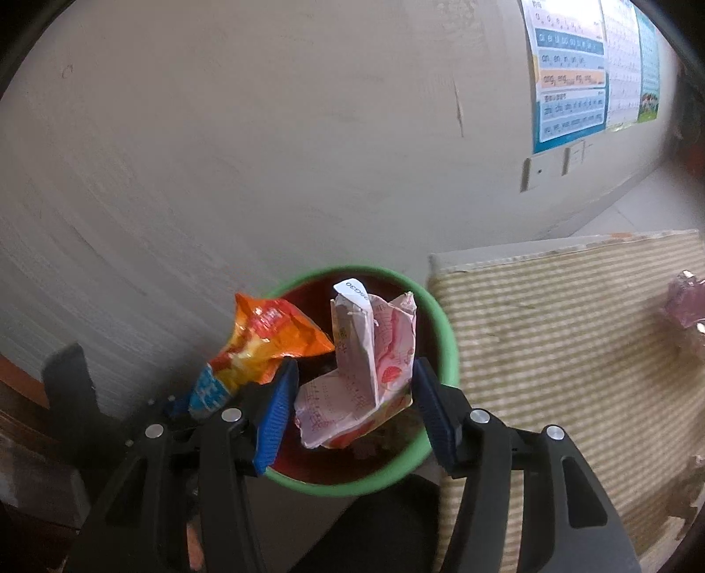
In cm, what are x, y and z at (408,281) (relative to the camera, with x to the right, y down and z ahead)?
(5.2, -1.4, 24.9)

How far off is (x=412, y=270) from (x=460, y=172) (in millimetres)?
232

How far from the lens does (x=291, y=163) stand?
1.037 feet

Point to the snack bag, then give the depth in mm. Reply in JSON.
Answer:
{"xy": [265, 340], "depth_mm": 198}

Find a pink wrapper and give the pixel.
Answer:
[688,304]

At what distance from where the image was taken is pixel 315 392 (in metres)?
0.106

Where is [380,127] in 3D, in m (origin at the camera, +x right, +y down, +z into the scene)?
(0.038, -0.229, 0.314)

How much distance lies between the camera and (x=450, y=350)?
19.8 cm

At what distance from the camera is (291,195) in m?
0.352

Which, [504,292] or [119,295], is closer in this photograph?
[504,292]

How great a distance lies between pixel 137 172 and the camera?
9.20 inches

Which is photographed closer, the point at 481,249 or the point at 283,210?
the point at 481,249

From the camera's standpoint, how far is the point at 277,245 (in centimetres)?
40.5

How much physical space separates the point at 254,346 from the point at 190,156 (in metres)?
0.250

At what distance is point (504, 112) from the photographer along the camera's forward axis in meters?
0.332

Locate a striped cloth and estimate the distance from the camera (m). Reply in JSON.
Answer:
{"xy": [573, 331], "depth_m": 0.194}

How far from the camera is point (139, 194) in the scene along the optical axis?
0.255 meters

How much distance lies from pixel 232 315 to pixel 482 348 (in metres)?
0.434

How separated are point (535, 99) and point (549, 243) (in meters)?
0.336
